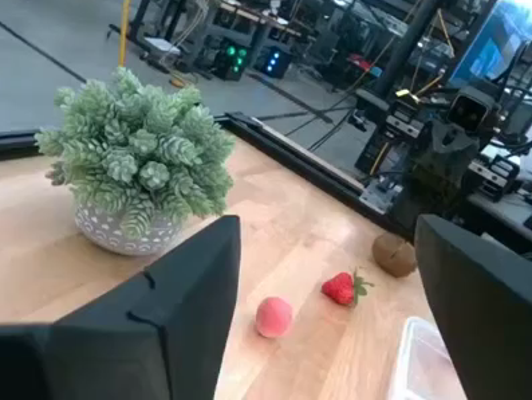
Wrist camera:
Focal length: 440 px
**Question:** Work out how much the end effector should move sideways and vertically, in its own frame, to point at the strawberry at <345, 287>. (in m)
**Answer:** 0.044 meters right, 0.227 meters down

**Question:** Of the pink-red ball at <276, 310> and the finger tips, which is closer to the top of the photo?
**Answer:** the finger tips

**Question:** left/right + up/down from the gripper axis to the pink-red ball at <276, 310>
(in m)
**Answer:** 0.024 meters left, 0.182 meters down

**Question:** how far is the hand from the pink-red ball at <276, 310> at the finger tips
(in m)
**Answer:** 0.270 meters

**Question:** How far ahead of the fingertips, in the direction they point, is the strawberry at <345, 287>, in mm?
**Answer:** 291 millimeters

